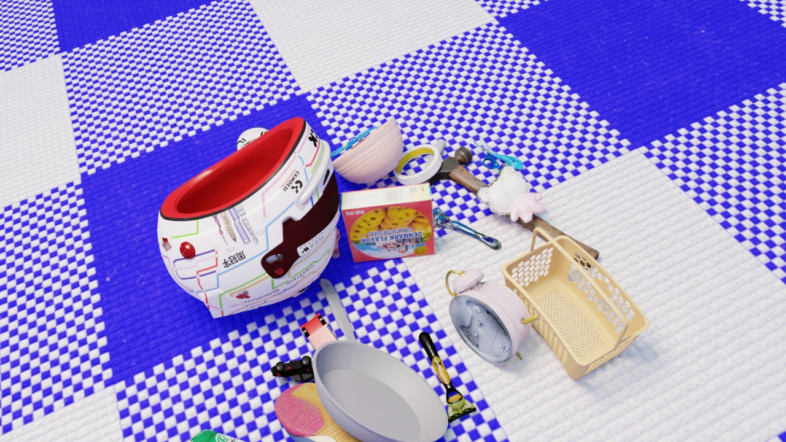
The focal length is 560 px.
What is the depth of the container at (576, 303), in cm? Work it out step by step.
Endpoints: (536, 227), (627, 347)
Real size ≈ 21.4 cm
Apparent size = sqrt((627 - 536)^2 + (347 - 227)^2) = 151 px
Depth = focal length * real size / apparent size = 560 * 21.4 / 151 = 79.4 cm
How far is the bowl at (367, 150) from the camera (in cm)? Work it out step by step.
Endpoints: (337, 172), (400, 128)
Real size ≈ 14.2 cm
Apparent size = sqrt((400 - 337)^2 + (172 - 128)^2) = 77 px
Depth = focal length * real size / apparent size = 560 * 14.2 / 77 = 103.3 cm
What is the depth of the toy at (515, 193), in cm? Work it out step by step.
Endpoints: (501, 168), (543, 211)
Real size ≈ 10.3 cm
Apparent size = sqrt((543 - 501)^2 + (211 - 168)^2) = 60 px
Depth = focal length * real size / apparent size = 560 * 10.3 / 60 = 96.1 cm
